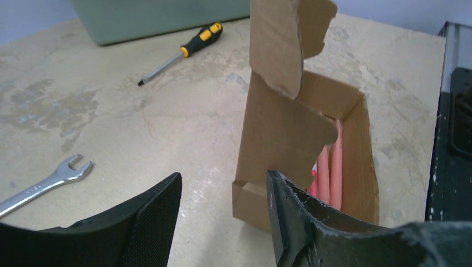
> Would moving the gripper 7.5 inches in its pointing direction leave it still before the screwdriver at [183, 51]?
yes
> What direction, left or right, puts the gripper in line with the screwdriver at [183, 51]?
left
